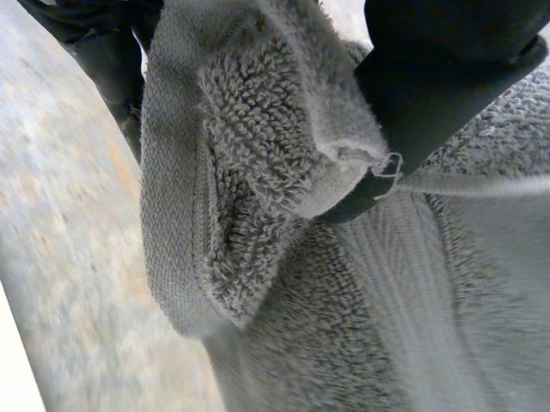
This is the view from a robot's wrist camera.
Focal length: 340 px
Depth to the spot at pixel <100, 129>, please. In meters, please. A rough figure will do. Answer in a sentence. Relative to the camera, the spot at pixel <100, 129> sits at a depth of 0.58 meters.
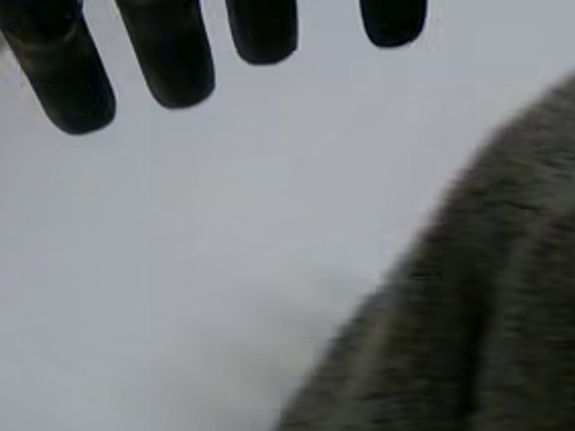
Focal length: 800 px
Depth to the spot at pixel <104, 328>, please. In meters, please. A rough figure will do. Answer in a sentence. Relative to the camera, the spot at pixel <104, 328> sits at a depth of 0.44 meters.
